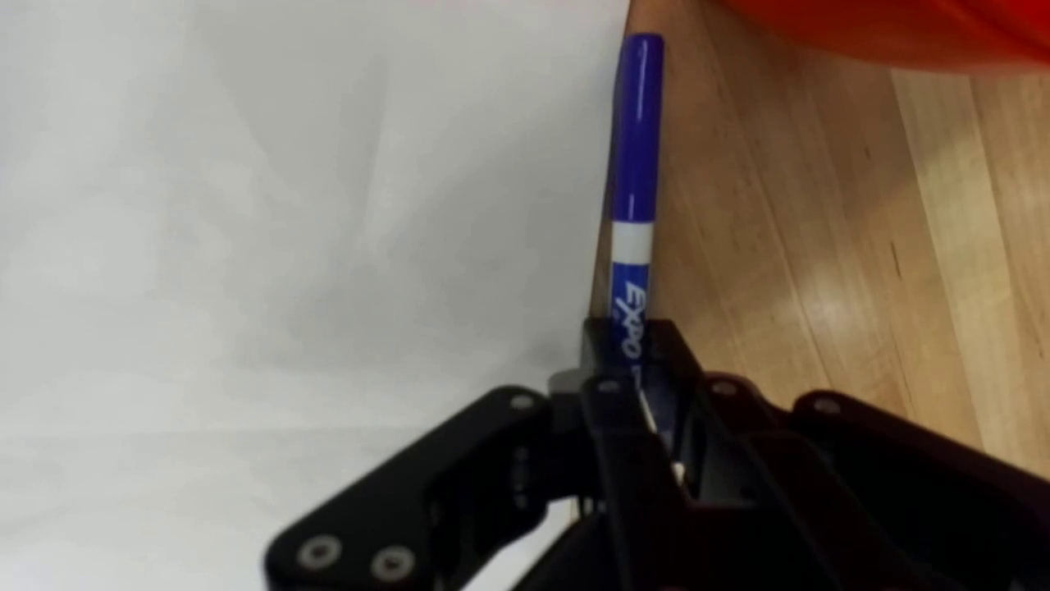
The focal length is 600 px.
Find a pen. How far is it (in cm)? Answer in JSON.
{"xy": [640, 80], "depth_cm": 14.9}
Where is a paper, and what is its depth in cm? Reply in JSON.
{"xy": [304, 169], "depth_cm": 14.8}
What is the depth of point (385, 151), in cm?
15.1
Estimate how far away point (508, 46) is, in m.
0.152
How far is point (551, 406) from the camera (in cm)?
11.8
